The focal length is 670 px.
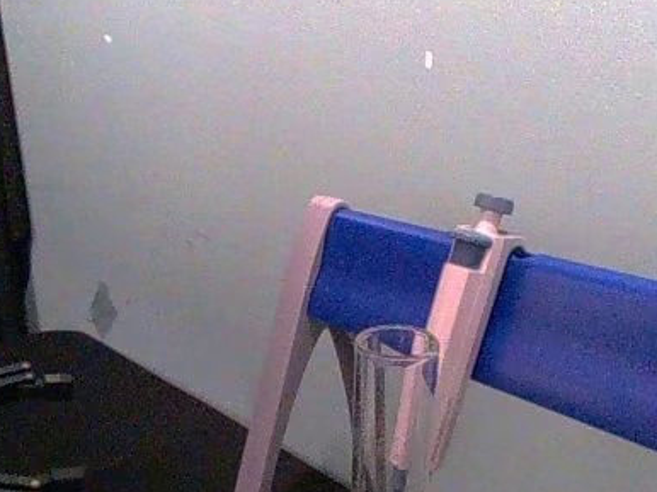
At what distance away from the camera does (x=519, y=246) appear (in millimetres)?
332

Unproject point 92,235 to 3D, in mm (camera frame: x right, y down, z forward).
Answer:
(-296, -11, 859)

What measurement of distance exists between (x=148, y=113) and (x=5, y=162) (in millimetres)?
334

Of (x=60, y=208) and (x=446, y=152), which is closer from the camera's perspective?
(x=446, y=152)

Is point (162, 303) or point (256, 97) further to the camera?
point (162, 303)

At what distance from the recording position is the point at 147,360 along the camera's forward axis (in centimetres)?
81.4

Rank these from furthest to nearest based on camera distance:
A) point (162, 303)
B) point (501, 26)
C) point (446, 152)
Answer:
1. point (162, 303)
2. point (446, 152)
3. point (501, 26)

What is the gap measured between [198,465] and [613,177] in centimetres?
43.0

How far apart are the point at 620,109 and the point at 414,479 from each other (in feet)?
1.05

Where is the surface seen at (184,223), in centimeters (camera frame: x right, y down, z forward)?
(-15.0, -2.2, 71.4)

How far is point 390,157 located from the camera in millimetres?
508

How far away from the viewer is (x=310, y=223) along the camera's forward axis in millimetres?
415

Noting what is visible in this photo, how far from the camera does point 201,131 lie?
668 millimetres

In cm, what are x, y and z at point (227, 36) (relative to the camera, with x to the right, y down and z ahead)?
(-9.0, -18.6, 62.0)

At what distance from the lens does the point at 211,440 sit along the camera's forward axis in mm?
649

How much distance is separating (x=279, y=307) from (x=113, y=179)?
0.45m

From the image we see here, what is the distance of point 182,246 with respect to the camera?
2.375ft

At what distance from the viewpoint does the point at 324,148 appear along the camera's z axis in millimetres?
555

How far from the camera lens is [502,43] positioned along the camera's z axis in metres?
0.43

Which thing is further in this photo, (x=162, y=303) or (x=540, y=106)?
(x=162, y=303)

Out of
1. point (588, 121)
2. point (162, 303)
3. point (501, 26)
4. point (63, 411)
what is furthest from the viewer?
point (162, 303)

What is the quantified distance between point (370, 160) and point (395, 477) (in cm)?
40.9

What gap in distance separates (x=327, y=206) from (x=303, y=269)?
0.04m
